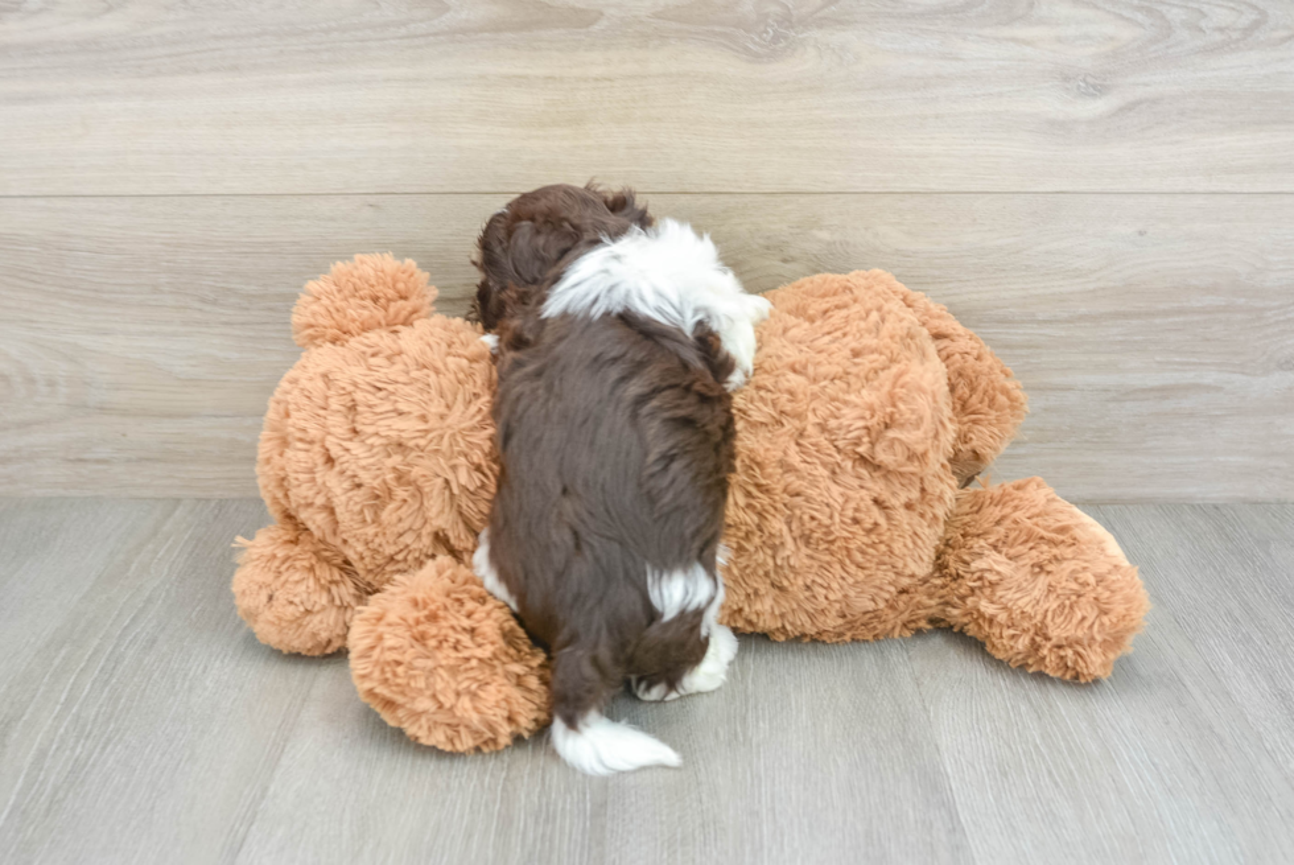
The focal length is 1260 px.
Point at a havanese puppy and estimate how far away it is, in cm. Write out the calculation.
Location: (612, 452)
Edges: (604, 194), (623, 769)
Size in the image = sqrt((623 - 604)^2 + (769 - 194)^2) = 575 px
Actual size ≈ 28.5 cm
Depth = focal length * actual size / size in the image = 1260 * 28.5 / 575 = 62.5 cm
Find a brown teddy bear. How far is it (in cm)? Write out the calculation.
Location: (795, 501)
Edges: (267, 501), (1112, 540)
Size in the image = sqrt((1112 - 267)^2 + (540 - 501)^2) = 846 px
Actual size ≈ 45.6 cm
Depth = focal length * actual size / size in the image = 1260 * 45.6 / 846 = 67.9 cm
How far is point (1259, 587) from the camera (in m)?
0.79
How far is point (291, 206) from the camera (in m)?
0.78
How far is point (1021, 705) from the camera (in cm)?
67.9
